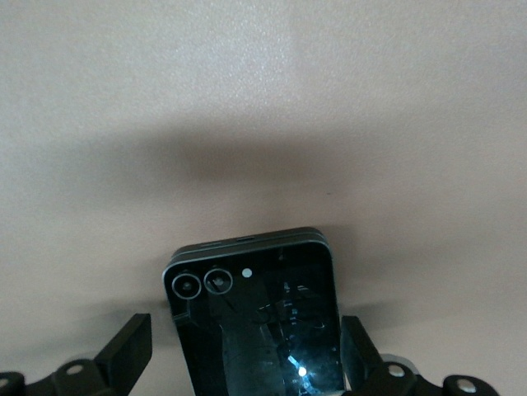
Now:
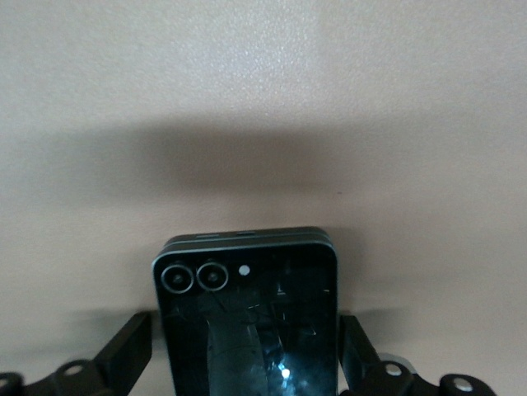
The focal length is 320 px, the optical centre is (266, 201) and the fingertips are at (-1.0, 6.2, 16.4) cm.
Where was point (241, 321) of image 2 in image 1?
[252, 321]
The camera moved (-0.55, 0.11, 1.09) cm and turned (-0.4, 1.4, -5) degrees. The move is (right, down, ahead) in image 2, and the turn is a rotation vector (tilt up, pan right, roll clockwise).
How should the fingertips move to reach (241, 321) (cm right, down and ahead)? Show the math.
Match in image 1: (252, 321)
Lens distortion: small
Without the rotation = (252, 321) rotated by (0.4, -1.4, 5) degrees = (234, 317)
Parallax in x = 234 - 241 = -7 px, too small to triangulate
Estimated depth: about 12.9 cm
Right of the camera = (x - centre x) * depth / focal length = (241 - 266) * 12.9 / 320 = -1.0 cm
Down from the camera = (y - centre y) * depth / focal length = (321 - 201) * 12.9 / 320 = 4.8 cm
From the fingertips = (right, down, depth) - fingertips = (-1.0, 4.8, 12.9) - (-1.0, 6.2, 16.4) = (0.0, -1.4, -3.5) cm
Between the fingers? maybe
